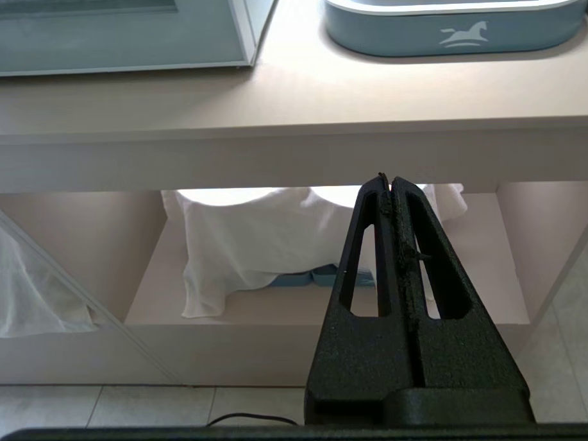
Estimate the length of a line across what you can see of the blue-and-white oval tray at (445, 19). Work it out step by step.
True span ≈ 31.8 cm
Edges: (322, 19), (583, 19)
Span in pixels = 583 - 322 = 261 px
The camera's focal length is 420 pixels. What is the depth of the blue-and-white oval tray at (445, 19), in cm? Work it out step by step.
Distance from the camera = focal length * true span / span in pixels = 420 * 31.8 / 261 = 51.2 cm
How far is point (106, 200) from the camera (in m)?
0.798
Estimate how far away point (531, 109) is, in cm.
43.1
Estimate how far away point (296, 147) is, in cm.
46.2
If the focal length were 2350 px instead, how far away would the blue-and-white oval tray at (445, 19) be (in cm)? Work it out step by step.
Distance from the camera = focal length * true span / span in pixels = 2350 * 31.8 / 261 = 286.3 cm
